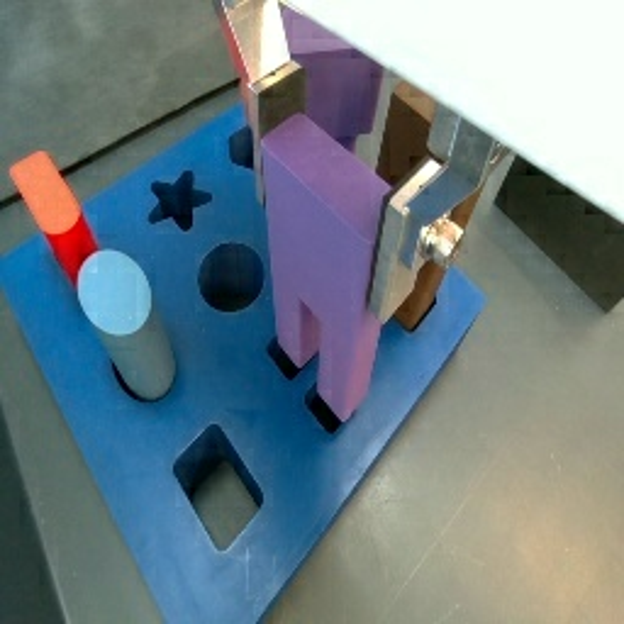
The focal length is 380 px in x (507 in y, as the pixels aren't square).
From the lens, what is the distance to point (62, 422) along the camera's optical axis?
25.3cm

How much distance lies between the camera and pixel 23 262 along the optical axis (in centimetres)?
24.3

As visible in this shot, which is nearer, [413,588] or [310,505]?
[310,505]

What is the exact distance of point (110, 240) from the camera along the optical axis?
0.256 m

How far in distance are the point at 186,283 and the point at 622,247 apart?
325 mm

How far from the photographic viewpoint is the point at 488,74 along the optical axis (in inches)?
2.54

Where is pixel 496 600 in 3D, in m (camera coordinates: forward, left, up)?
(0.224, -0.113, -0.127)

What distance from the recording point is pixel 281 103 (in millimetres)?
147

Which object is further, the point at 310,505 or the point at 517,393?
the point at 517,393

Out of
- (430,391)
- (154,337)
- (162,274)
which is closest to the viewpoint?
(154,337)

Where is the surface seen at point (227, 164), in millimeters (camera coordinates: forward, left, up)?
(293, 59, 87)

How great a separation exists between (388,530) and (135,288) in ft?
0.596

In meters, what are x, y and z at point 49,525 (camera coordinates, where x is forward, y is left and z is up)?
(0.226, 0.153, -0.095)

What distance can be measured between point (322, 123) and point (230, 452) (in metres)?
0.148

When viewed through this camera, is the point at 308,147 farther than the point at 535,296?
No

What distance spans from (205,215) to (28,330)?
12.0cm

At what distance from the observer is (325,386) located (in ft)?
0.661

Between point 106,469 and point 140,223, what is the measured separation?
0.128 metres

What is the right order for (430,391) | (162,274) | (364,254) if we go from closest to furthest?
(364,254) < (162,274) < (430,391)

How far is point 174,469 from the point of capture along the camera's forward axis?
198 mm

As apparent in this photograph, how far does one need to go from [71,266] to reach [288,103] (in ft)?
0.465

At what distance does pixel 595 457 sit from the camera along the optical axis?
26.5cm

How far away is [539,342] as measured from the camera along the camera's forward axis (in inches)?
11.89
